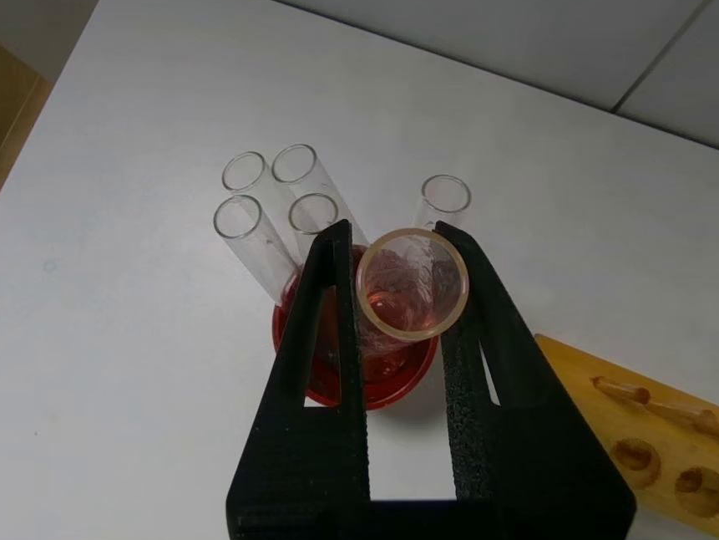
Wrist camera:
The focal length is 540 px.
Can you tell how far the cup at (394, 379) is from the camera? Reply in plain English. Depth: 269 millimetres.
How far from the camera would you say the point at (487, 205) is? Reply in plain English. I'd estimate 369 millimetres.
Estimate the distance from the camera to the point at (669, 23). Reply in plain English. 278 millimetres from the camera.
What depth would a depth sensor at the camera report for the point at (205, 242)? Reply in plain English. Looks like 379 millimetres.
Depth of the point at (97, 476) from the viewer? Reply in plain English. About 359 millimetres from the camera.
